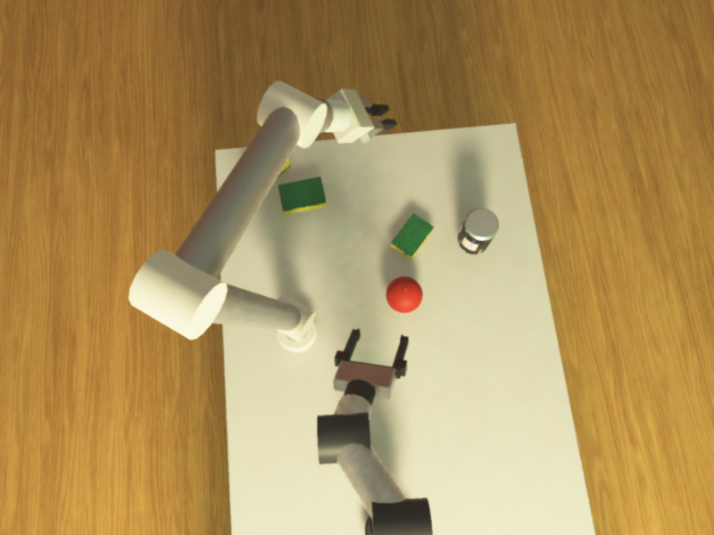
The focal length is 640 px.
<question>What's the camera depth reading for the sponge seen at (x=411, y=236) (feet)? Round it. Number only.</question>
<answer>5</answer>
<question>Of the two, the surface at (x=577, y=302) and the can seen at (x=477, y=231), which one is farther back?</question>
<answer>surface at (x=577, y=302)</answer>
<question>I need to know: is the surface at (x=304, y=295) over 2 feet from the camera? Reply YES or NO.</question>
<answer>YES.</answer>
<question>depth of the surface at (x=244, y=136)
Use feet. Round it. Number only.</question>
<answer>8</answer>
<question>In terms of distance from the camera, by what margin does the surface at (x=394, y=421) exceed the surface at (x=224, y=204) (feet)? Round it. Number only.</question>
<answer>2</answer>
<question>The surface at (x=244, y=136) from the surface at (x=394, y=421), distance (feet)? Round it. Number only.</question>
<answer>5</answer>
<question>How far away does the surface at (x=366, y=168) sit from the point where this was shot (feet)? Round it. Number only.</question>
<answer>5</answer>
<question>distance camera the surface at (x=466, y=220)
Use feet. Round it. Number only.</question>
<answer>5</answer>
